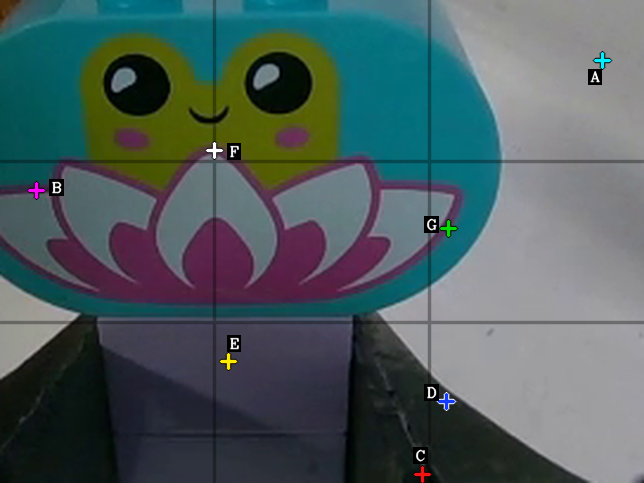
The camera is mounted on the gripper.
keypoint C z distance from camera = 8.0 centimetres
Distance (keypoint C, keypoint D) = 2.2 centimetres
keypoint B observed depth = 10.1 centimetres
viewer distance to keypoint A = 24.4 centimetres
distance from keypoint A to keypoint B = 18.2 centimetres
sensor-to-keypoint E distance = 11.7 centimetres
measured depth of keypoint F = 9.9 centimetres
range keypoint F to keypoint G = 2.8 centimetres
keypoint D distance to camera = 10.2 centimetres
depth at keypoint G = 10.6 centimetres
